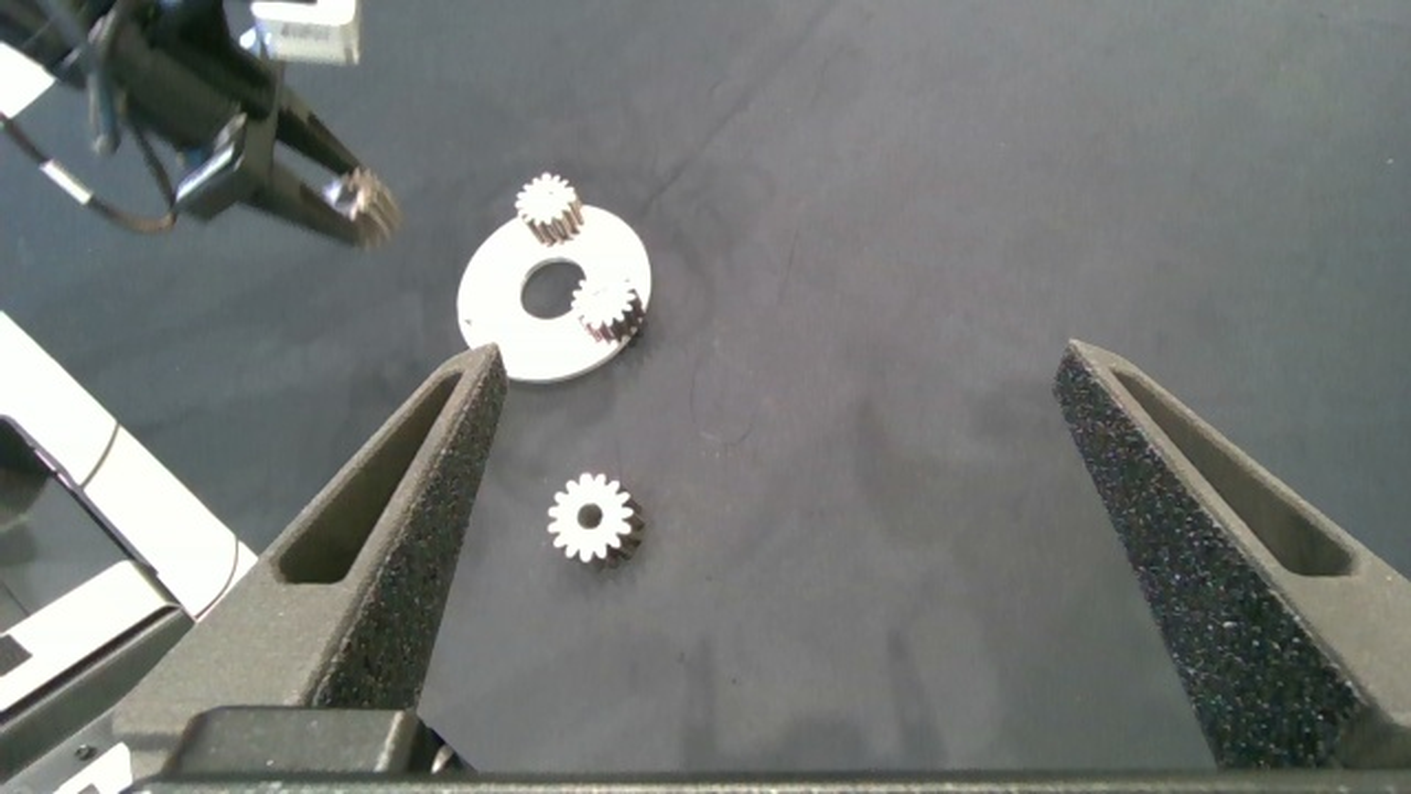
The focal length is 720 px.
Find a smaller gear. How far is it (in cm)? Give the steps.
Pixel: (596, 528)
Edges: (588, 560), (603, 478)
Size in pixels = √((603 − 588)² + (560 − 478)²) = 83 px
Real size ≈ 4.7 cm
Depth = focal length × real size / size in pixels = 720 × 4.7 / 83 = 40.8 cm
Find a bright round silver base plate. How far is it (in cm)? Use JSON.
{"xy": [552, 351], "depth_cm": 47.7}
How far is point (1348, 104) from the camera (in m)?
0.474
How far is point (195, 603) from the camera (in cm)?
48.6
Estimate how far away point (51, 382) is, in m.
0.543
